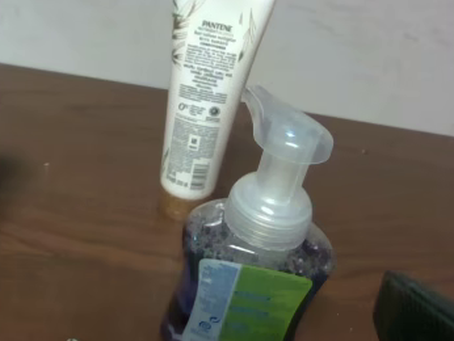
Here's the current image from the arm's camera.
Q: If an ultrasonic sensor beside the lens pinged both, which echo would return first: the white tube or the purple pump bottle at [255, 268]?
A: the purple pump bottle
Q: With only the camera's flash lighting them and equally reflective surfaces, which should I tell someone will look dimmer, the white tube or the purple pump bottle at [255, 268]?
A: the white tube
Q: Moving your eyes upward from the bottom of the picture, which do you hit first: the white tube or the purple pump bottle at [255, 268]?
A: the purple pump bottle
